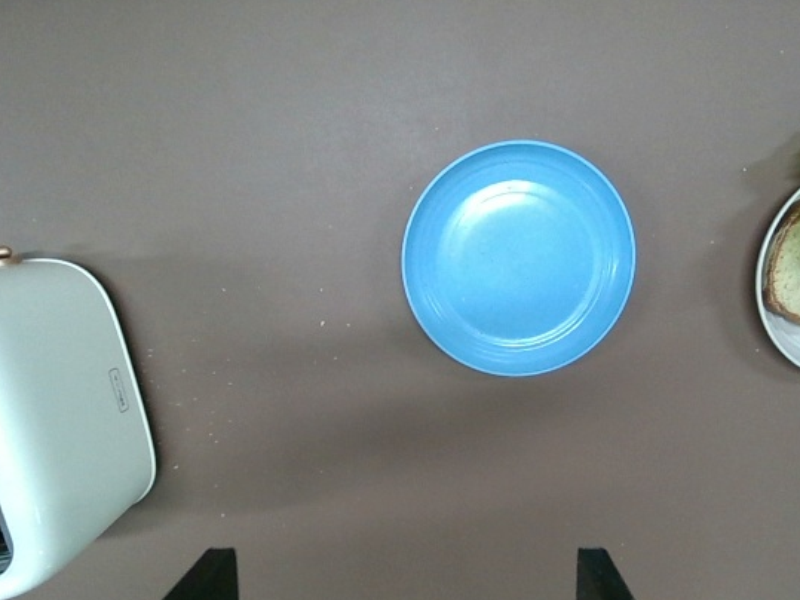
Splitting the image down the middle, would the left piece hold more or less of the white toaster at (60,455) than the right piece?
=> more
Would nudging the white toaster at (60,455) a little to the left in the camera's view make the gap between the white toaster at (60,455) and the gripper larger or smaller?
=> larger
